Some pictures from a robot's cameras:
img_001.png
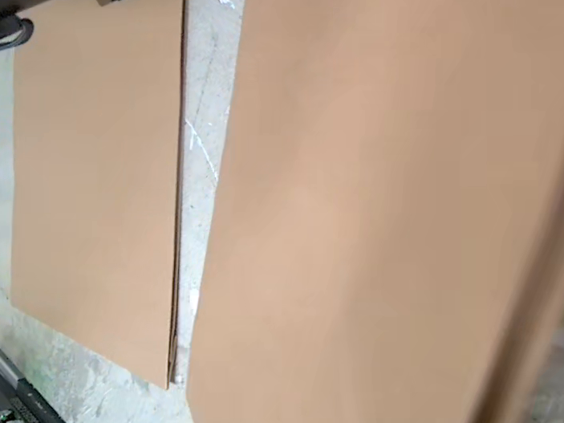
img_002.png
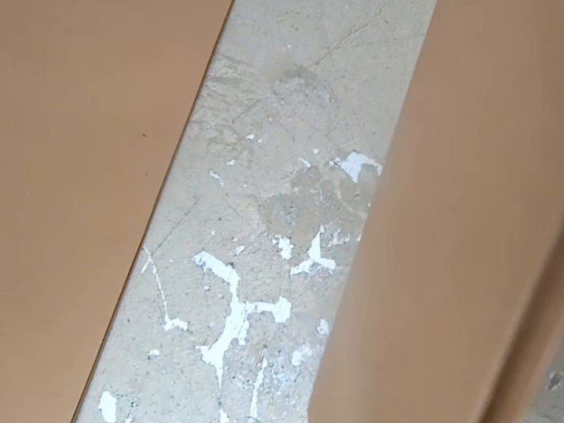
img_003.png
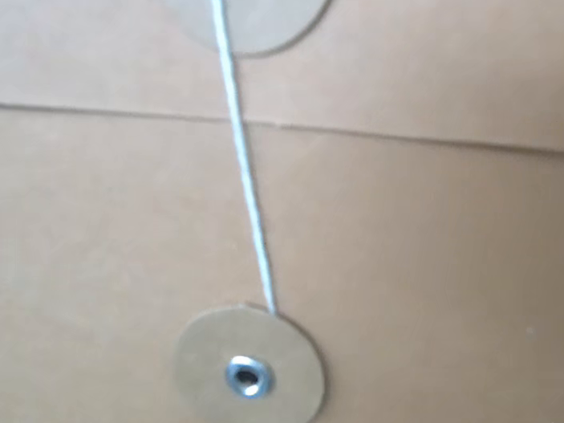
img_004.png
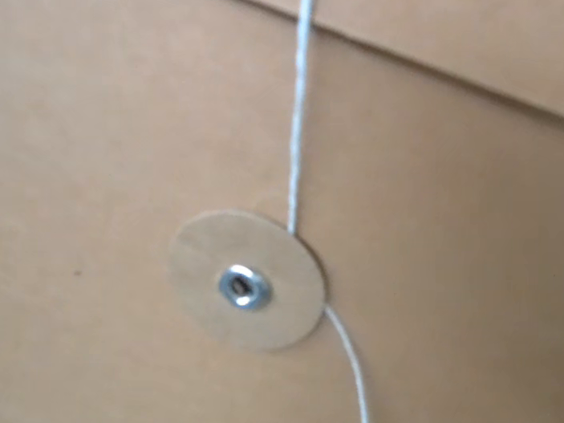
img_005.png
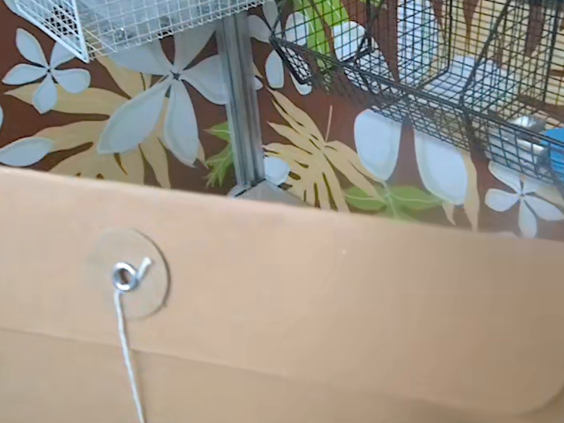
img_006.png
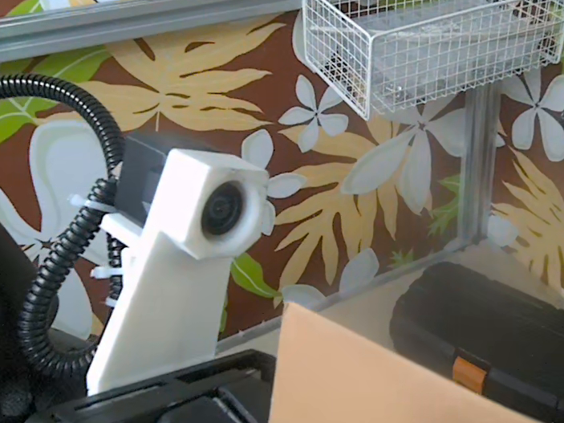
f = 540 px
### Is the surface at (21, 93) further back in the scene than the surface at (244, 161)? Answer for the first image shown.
Yes.

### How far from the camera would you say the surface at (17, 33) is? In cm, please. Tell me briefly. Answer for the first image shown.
Somewhere near 23.7 centimeters.

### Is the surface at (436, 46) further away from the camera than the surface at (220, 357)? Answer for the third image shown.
No.

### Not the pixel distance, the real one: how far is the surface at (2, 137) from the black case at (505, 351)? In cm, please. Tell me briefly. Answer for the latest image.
They're about 56.6 centimeters apart.

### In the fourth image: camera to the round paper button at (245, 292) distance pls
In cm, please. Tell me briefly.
I'd say 8.4 centimeters.

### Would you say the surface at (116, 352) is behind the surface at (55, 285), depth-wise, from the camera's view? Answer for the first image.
No.

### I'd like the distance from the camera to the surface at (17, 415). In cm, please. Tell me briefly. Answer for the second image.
36.2 centimeters, roughly.

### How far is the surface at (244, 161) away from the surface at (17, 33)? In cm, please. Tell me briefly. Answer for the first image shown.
10.3 centimeters

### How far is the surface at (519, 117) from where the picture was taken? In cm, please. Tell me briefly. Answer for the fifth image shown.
That's 53.2 centimeters.

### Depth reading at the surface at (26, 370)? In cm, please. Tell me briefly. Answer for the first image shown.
Roughly 47.5 centimeters.

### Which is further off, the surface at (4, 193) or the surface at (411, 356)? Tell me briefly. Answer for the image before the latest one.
The surface at (4, 193) is the more distant one.

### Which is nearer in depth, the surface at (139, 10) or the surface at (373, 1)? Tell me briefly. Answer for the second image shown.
The surface at (373, 1) is closer to the camera.

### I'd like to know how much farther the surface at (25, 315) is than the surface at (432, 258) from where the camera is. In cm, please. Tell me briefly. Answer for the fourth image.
by 3.5 centimeters

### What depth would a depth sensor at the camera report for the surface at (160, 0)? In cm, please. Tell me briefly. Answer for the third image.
6.8 centimeters, roughly.

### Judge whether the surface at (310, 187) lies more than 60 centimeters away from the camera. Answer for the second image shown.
No.

